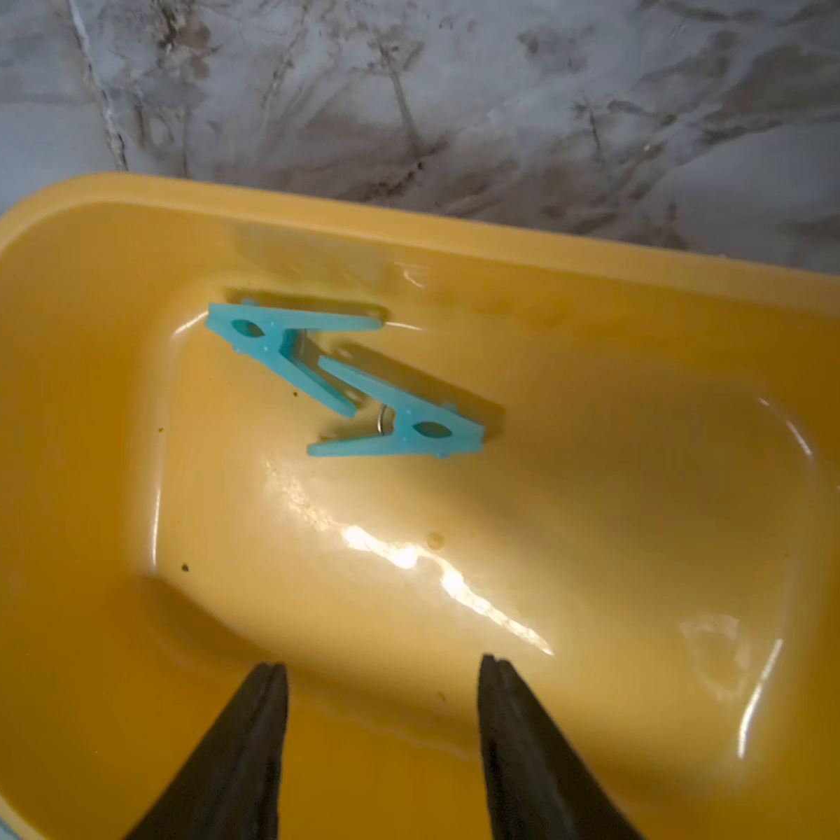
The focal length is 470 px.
Per the wrist feed, pointing the jaws at the teal clothespin near x=438, y=432 needs a move up.
The arm's lateral step to align the jaws with the teal clothespin near x=438, y=432 is 0.6 inches right.
